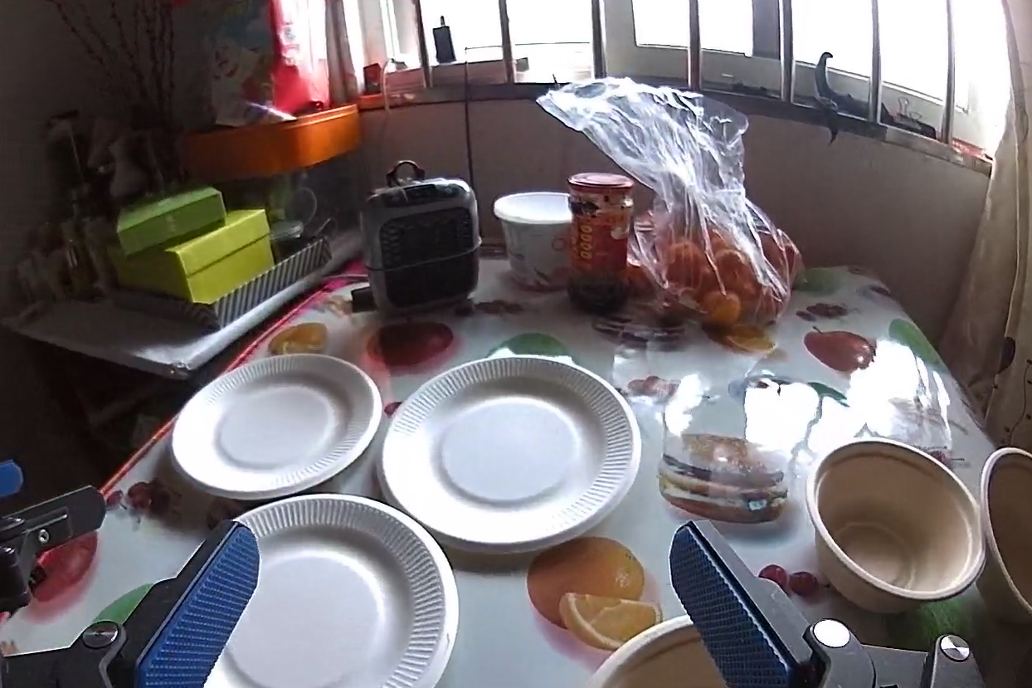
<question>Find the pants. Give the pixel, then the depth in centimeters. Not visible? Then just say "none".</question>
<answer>none</answer>
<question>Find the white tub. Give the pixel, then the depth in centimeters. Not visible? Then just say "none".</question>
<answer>x=533, y=235, 52.8 centimetres</answer>
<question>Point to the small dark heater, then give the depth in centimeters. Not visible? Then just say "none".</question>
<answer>x=421, y=247, 49.0 centimetres</answer>
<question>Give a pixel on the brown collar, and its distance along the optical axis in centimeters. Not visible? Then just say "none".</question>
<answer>none</answer>
